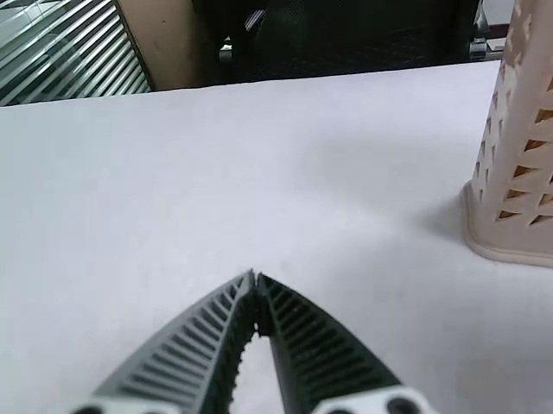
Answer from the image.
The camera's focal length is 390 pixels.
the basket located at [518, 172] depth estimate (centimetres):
21.6
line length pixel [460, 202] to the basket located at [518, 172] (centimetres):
7.8
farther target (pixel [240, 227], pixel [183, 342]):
pixel [240, 227]
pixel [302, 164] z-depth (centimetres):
35.6
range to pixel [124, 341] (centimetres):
25.1
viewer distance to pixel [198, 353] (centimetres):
9.4
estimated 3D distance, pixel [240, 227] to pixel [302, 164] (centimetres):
8.9
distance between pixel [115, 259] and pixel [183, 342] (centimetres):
23.2
